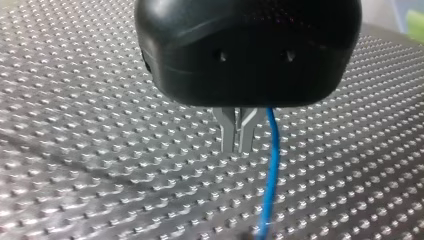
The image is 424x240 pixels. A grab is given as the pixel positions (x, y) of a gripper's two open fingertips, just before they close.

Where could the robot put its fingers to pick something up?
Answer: [[260, 123], [289, 183]]

